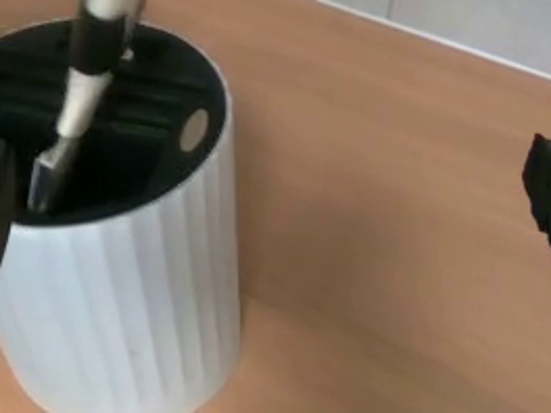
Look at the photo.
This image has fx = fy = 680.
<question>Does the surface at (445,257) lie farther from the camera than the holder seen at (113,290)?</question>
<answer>Yes.</answer>
